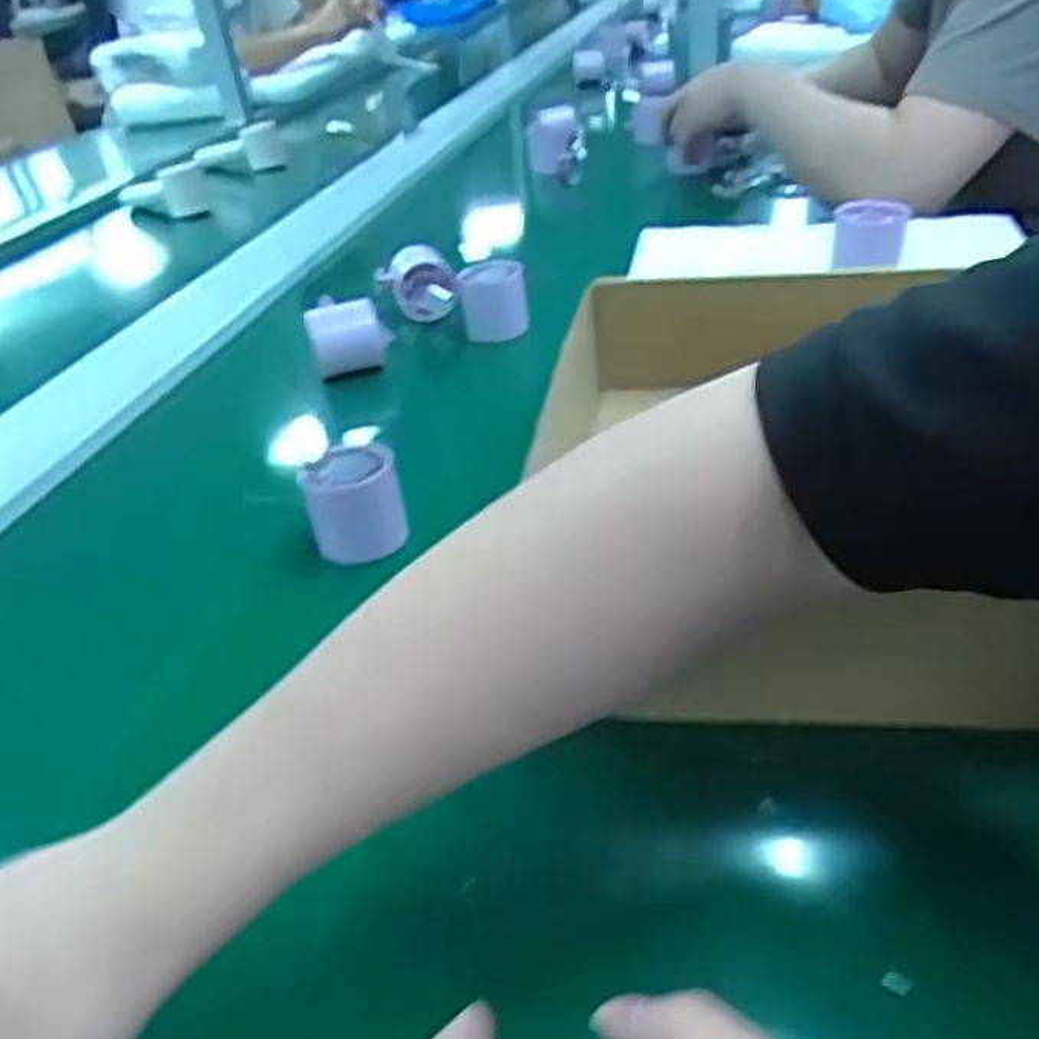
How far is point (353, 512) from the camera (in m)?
0.526
